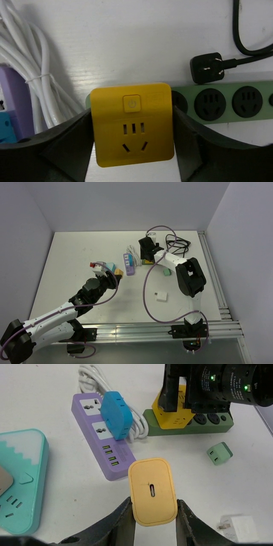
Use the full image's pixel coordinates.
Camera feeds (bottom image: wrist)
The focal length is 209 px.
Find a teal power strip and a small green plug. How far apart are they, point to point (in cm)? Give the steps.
Teal power strip: pixel (20, 480), depth ~ 24.4 cm
Small green plug: pixel (219, 453), depth ~ 45.3 cm
Difference across the image ~ 29.4 cm
Depth difference = 45.3 - 24.4 = 20.9 cm
Distance = sqrt(difference across the image**2 + depth difference**2) = sqrt(29.4**2 + 20.9**2) = 36.1 cm
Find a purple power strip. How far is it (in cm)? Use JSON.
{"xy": [108, 459], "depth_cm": 32.4}
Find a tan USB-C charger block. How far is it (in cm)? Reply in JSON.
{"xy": [153, 489], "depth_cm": 13.1}
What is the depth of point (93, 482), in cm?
32.7
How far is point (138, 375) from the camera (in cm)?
49.1
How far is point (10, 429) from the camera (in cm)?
30.6
